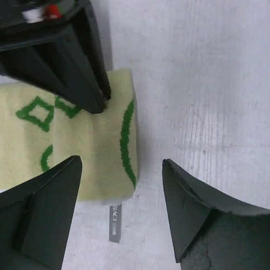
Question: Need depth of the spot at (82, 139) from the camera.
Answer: From where the picture was taken, the spot at (82, 139) is about 21.6 centimeters away.

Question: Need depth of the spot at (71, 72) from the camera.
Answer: From where the picture was taken, the spot at (71, 72) is about 16.6 centimeters away.

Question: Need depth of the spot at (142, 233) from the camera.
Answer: From where the picture was taken, the spot at (142, 233) is about 23.9 centimeters away.

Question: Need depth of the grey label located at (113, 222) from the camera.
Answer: From where the picture was taken, the grey label located at (113, 222) is about 24.1 centimeters away.

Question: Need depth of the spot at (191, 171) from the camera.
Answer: From where the picture was taken, the spot at (191, 171) is about 23.0 centimeters away.

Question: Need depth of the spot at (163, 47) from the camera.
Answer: From where the picture was taken, the spot at (163, 47) is about 22.1 centimeters away.

